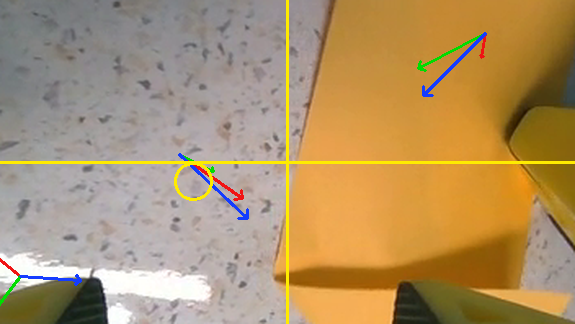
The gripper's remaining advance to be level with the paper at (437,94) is 0.09 metres.
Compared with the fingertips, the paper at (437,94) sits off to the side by 0.05 metres right.
